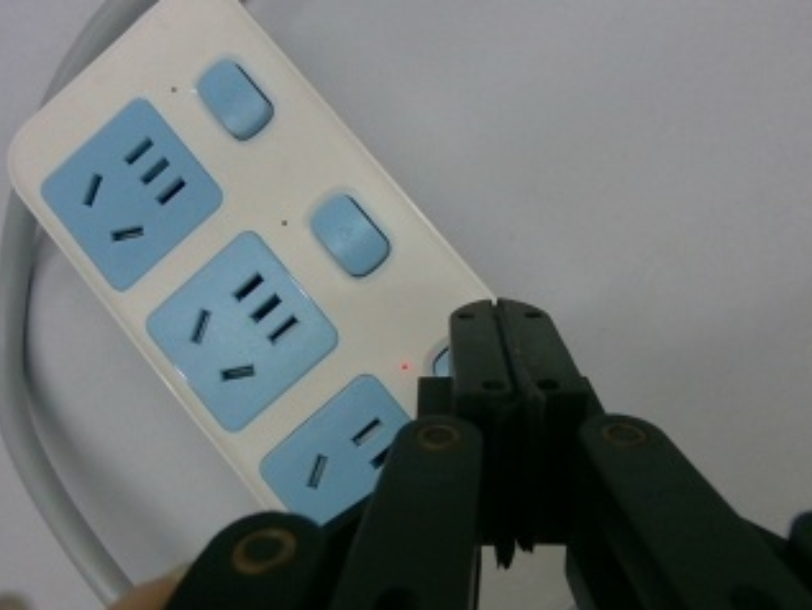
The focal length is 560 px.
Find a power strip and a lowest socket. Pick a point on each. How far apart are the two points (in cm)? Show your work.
Power strip: at (229, 296), depth ~ 12.5 cm
Lowest socket: at (336, 460), depth ~ 12.1 cm
Offset in the image plane ~ 4.4 cm
Depth offset = 12.5 - 12.1 = 0.4 cm
Total distance = sqrt(offset in the image plane**2 + depth offset**2) = sqrt(4.4**2 + 0.4**2) = 4.4 cm
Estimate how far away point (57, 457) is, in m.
0.16
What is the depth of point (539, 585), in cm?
10.4
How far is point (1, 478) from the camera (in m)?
0.16
